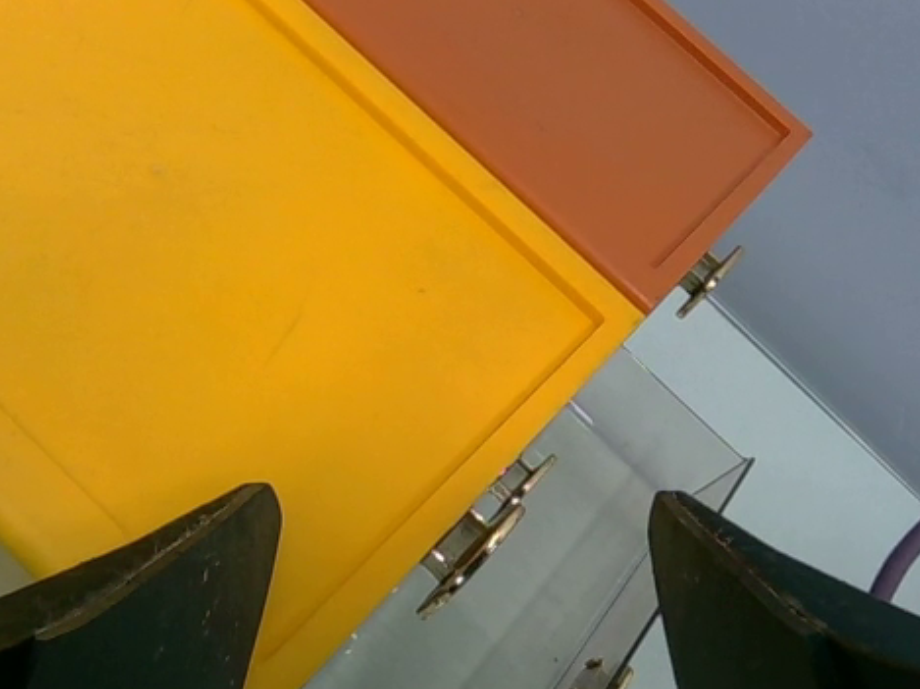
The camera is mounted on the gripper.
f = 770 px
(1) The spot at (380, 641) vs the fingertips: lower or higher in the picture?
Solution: Lower
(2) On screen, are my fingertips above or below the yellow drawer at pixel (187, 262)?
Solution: Below
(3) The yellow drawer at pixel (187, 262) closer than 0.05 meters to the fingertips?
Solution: No
